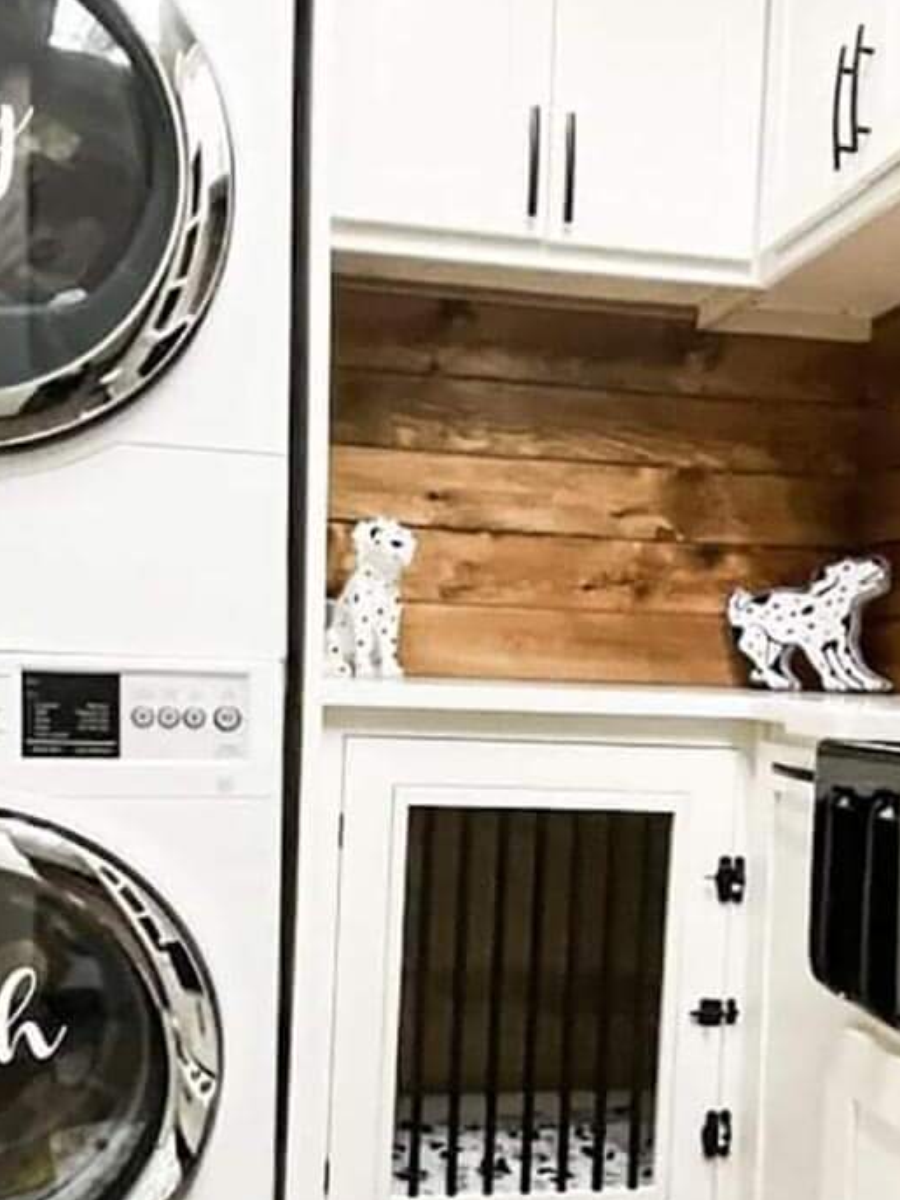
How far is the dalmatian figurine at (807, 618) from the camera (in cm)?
246.3
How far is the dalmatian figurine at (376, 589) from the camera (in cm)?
230.3
